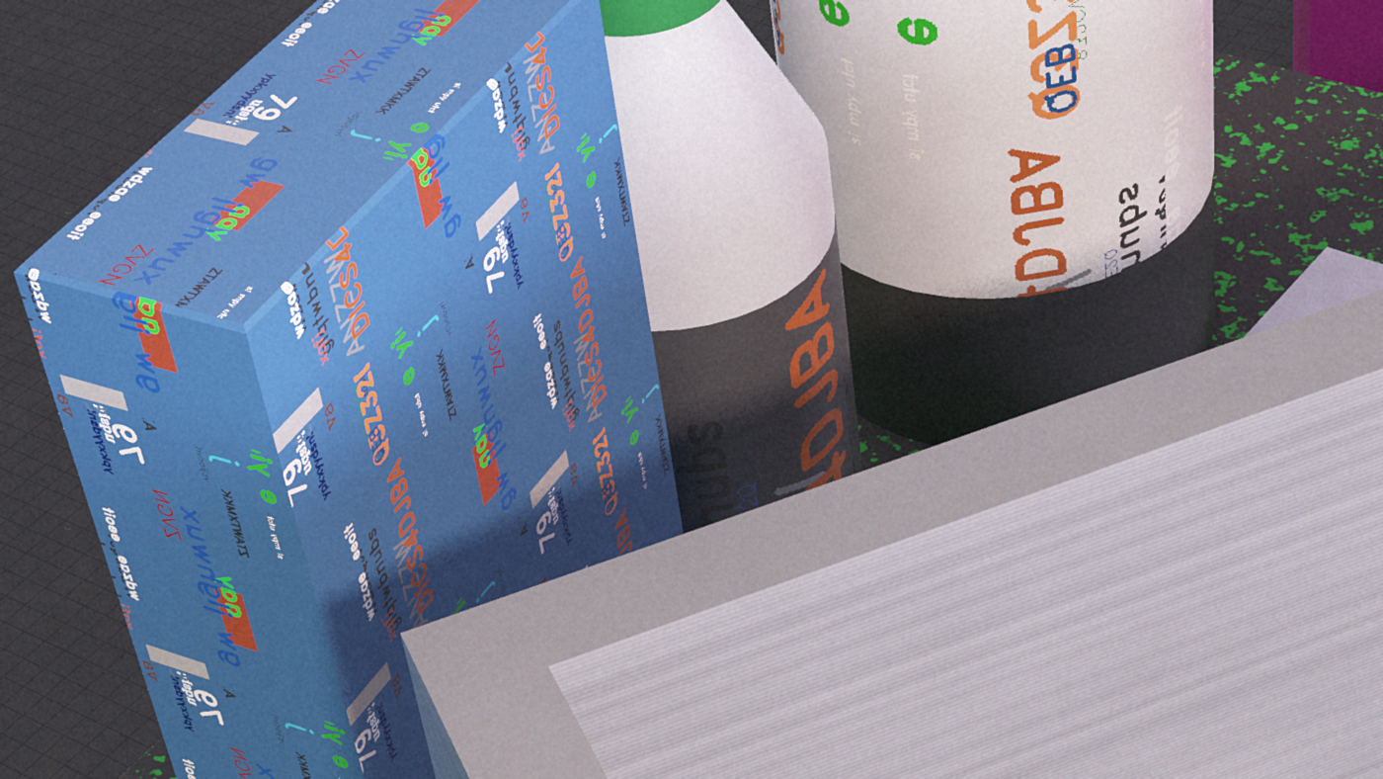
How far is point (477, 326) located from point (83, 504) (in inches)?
68.92

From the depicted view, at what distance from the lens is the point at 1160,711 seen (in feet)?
1.215

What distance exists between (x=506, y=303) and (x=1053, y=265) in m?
0.183

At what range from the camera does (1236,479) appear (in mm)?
352

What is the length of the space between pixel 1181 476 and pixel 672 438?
178 mm

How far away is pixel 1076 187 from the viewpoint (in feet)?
1.873

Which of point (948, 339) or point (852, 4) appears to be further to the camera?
point (948, 339)

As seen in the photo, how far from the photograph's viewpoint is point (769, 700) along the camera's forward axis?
13.52 inches

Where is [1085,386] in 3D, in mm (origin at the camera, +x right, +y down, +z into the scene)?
(80, -1, 602)

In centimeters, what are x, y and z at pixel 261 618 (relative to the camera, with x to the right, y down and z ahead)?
(-6.0, 3.2, 41.0)

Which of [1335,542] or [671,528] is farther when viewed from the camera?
[671,528]

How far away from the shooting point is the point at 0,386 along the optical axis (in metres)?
2.246

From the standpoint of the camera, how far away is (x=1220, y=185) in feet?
2.215

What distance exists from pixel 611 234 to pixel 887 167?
0.135 meters

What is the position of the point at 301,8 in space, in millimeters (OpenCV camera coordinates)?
(-349, -341, 2639)

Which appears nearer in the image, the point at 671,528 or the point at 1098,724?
the point at 1098,724

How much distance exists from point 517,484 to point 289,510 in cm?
5.8

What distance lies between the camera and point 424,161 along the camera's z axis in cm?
39.9

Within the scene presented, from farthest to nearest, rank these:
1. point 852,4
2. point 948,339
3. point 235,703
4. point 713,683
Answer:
1. point 948,339
2. point 852,4
3. point 235,703
4. point 713,683

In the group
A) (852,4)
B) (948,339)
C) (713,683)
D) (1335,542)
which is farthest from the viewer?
(948,339)

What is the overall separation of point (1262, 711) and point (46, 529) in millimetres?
1808

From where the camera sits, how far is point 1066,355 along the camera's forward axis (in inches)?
23.44

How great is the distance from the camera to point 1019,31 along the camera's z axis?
21.54 inches
